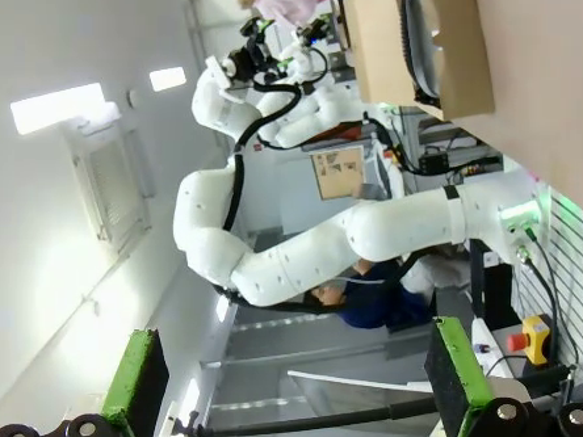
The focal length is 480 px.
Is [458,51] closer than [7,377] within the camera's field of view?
Yes

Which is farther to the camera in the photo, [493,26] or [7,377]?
[7,377]

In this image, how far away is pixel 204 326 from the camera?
172.41 inches

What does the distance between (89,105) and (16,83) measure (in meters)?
0.770

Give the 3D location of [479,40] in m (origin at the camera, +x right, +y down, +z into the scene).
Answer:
(0.280, -0.261, 0.634)

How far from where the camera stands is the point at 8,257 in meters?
1.915

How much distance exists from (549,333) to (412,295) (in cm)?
226.9

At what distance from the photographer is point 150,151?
151.09 inches

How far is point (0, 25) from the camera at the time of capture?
2008 mm

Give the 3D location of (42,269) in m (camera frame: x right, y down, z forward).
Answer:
(-1.243, 0.260, 2.161)

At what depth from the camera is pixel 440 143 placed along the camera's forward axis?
253.9cm

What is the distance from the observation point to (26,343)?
192.4cm

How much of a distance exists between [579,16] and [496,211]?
550mm

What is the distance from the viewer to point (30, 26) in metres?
2.286

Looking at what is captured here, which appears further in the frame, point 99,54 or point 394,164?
point 99,54

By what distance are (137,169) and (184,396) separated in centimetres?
183.5

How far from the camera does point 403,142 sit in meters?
2.472

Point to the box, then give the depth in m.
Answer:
(464, 38), 0.634 m
